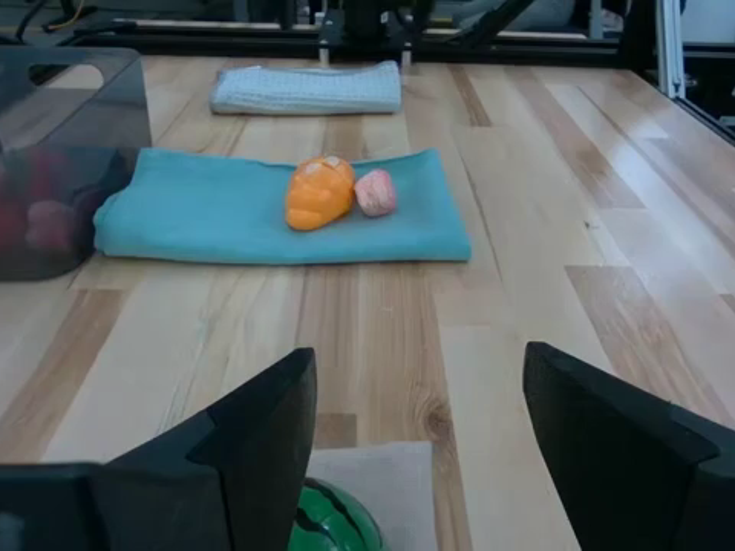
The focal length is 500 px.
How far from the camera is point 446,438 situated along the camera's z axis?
22.1 centimetres

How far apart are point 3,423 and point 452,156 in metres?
0.371

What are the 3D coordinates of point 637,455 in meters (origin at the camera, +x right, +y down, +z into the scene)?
(0.037, 0.025, 0.067)

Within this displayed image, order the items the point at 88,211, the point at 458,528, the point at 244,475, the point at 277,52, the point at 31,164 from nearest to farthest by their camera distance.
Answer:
the point at 244,475 < the point at 458,528 < the point at 31,164 < the point at 88,211 < the point at 277,52

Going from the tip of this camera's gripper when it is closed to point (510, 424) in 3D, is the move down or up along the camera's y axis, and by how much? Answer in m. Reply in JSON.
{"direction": "down", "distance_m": 0.049}

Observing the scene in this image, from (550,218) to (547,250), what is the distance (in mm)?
45

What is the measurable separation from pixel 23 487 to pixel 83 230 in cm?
31.6

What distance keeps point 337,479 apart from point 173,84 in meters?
0.531

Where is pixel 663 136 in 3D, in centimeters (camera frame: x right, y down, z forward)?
(30.3, -14.2, 50.0)

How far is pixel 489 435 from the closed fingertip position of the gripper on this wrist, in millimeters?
132

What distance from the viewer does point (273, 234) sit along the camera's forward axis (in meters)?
0.325

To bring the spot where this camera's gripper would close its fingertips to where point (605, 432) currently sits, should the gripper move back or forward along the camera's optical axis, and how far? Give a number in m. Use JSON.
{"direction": "back", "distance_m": 0.035}

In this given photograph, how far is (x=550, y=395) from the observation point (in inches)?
3.63

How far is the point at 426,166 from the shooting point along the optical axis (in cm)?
37.9

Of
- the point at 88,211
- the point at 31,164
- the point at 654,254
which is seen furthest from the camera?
the point at 654,254

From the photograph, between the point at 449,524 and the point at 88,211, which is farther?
the point at 88,211

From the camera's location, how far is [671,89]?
59.9cm

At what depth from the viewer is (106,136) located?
0.331 m

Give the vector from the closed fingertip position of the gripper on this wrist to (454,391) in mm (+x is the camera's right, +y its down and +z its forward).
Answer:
(31, 36, 132)

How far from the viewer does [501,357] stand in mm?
259

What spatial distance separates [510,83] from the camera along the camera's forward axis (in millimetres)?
614

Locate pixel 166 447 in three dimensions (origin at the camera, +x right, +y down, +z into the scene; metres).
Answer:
(-0.026, 0.022, 0.063)

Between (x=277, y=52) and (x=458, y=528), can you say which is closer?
(x=458, y=528)

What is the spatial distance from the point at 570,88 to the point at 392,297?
0.461 m

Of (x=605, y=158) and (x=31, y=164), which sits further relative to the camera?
(x=605, y=158)

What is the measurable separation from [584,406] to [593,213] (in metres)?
0.333

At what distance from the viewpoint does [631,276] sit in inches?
12.49
